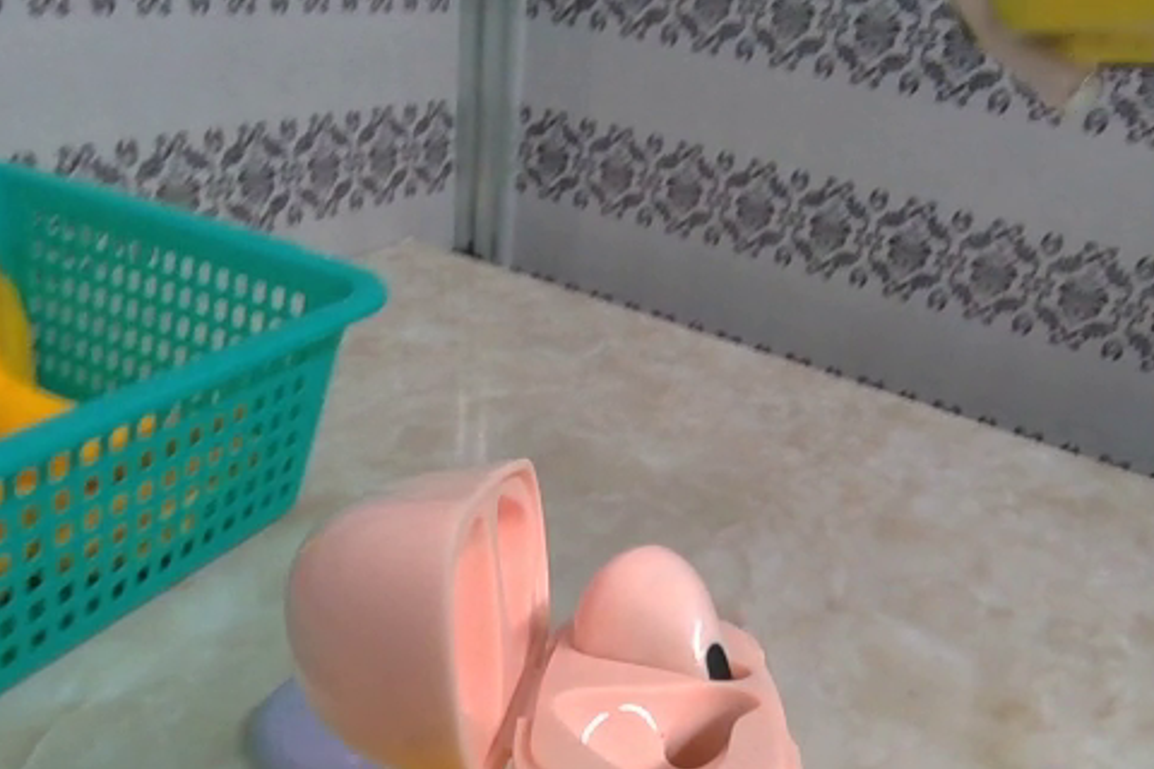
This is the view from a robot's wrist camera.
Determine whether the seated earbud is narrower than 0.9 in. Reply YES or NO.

YES.

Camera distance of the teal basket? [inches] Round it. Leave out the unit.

17

